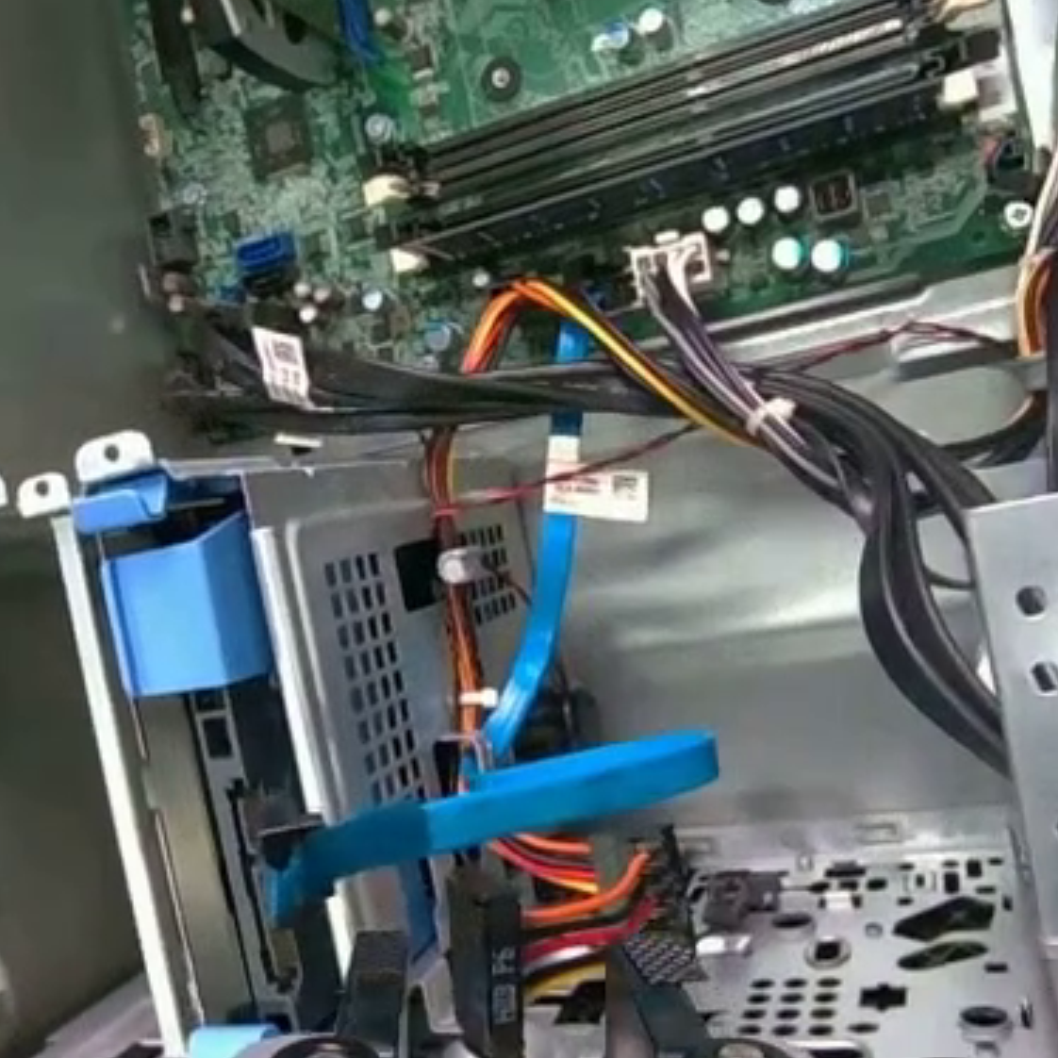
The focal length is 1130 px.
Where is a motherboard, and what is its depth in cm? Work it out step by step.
Location: (437, 77)
Endpoints: (142, 111), (1019, 111)
Size in the image = 1019 - 142 = 877 px
Real size ≈ 25.1 cm
Depth = focal length * real size / size in the image = 1130 * 25.1 / 877 = 32.3 cm
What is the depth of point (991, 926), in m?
0.249
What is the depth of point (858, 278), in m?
0.280
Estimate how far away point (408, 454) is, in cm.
28.0
